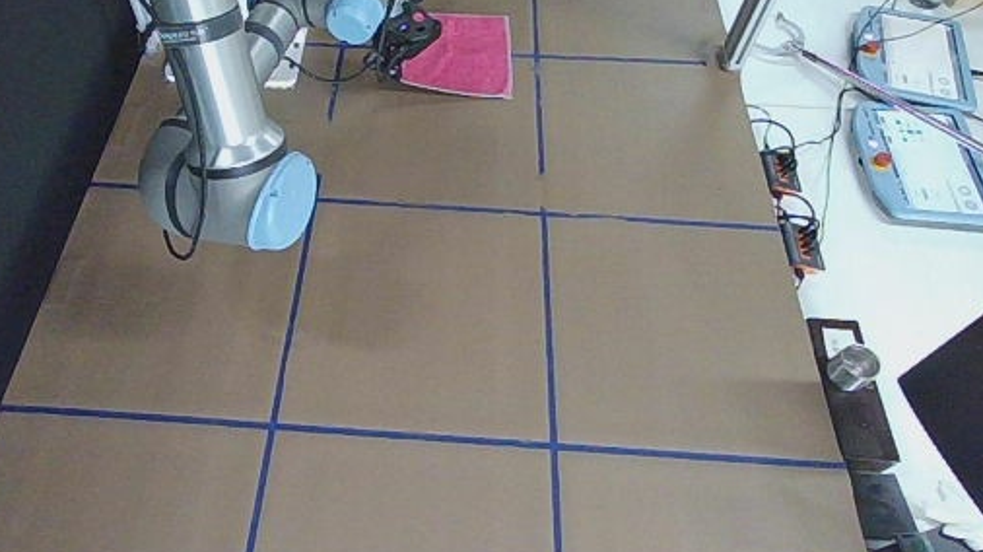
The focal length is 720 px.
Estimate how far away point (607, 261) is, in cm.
117.9
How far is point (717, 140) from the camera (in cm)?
133.2
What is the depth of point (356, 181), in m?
1.27
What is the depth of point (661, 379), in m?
1.06
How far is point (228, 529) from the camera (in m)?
0.94
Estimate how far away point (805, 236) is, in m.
1.28
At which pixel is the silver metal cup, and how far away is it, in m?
(855, 366), 1.087 m
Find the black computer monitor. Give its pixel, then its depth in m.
(976, 389), 0.879 m
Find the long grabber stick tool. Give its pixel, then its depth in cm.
(799, 43), 162.1 cm
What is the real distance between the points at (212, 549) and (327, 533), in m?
0.15
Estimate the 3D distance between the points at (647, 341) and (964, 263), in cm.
68.2
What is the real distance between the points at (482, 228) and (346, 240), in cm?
23.0
